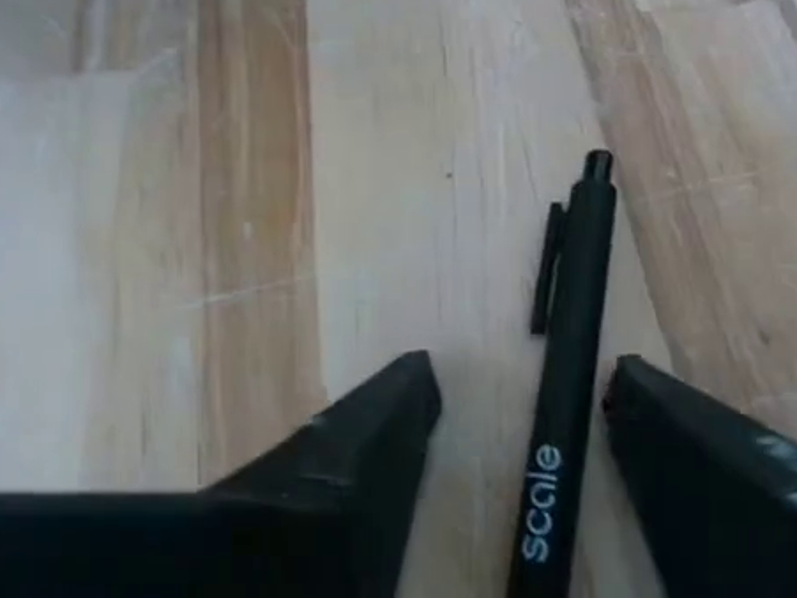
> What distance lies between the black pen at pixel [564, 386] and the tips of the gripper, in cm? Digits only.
2.7
